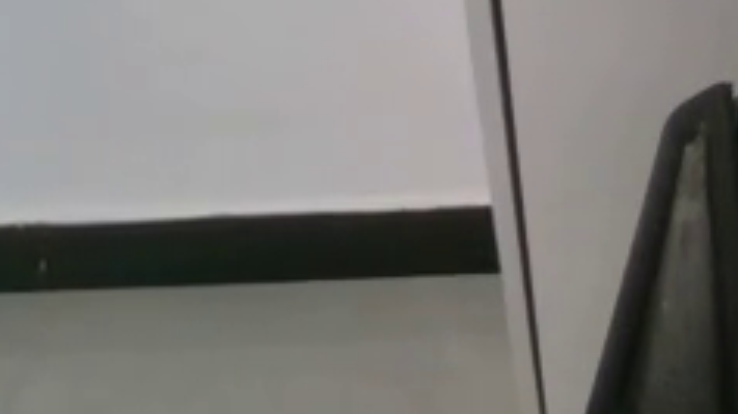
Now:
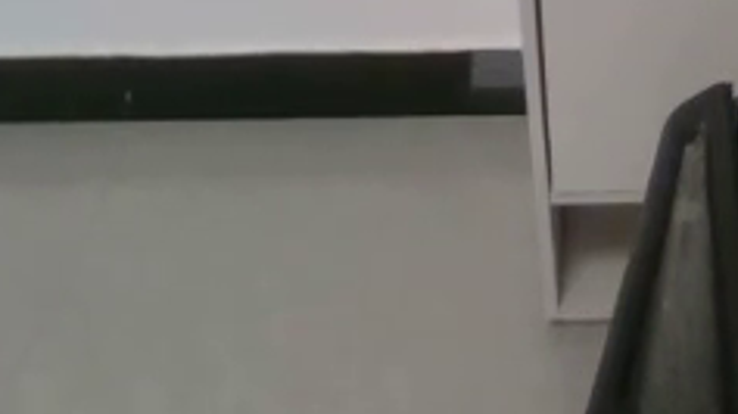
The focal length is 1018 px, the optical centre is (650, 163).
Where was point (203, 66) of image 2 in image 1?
[129, 234]
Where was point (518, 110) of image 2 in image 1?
[507, 273]
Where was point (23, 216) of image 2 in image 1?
out of view
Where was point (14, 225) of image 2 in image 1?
out of view
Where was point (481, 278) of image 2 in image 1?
out of view
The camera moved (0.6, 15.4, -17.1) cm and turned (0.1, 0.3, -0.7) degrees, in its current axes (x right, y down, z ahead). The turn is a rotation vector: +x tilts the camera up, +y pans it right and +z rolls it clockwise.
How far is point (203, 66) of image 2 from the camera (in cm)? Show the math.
In image 1: (129, 234)
Lens distortion: small
Without the rotation = (129, 234) rotated by (-0.1, -0.3, 0.7) degrees = (121, 230)
Parallax in y = 230 - 66 = 164 px
Pixels from centre = 230 - 163 = 67 px
Depth = (focal length × move down - pixels from centre × move ahead) / parallax = (1018 × 15.4 - 67 × (-17.1)) / 164 = (15677.2 - (-1145.7)) / 164 = 16822.9 / 164 = 102.6 cm
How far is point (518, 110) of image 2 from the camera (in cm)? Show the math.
In image 1: (507, 273)
Lens distortion: small
Without the rotation = (507, 273) rotated by (-0.1, -0.3, 0.7) degrees = (500, 273)
Parallax in y = 273 - 110 = 163 px
Pixels from centre = 273 - 163 = 110 px
Depth = (focal length × move down - pixels from centre × move ahead) / parallax = (1018 × 15.4 - 110 × (-17.1)) / 163 = (15677.2 - (-1881)) / 163 = 17558.2 / 163 = 107.7 cm
